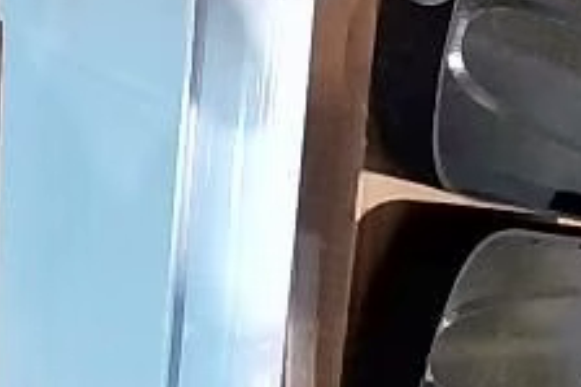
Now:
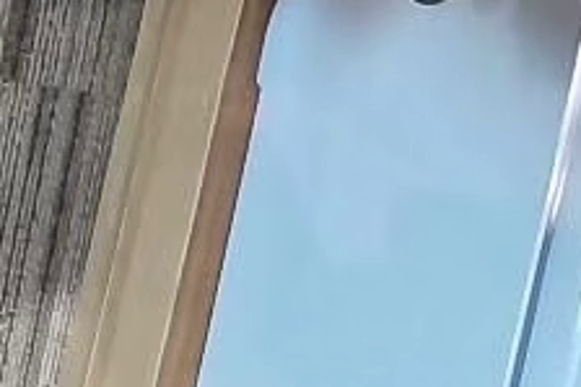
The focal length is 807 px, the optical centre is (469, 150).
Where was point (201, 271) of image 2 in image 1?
out of view
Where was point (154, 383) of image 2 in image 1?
out of view
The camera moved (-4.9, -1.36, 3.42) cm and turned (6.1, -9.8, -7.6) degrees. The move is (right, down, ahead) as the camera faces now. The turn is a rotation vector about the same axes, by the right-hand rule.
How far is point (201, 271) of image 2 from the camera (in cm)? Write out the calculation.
In image 1: out of view, so can't triangulate
Depth by eye ≈ 43.6 cm
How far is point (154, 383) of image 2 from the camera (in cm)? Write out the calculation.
In image 1: out of view, so can't triangulate
Depth by eye ≈ 43.6 cm
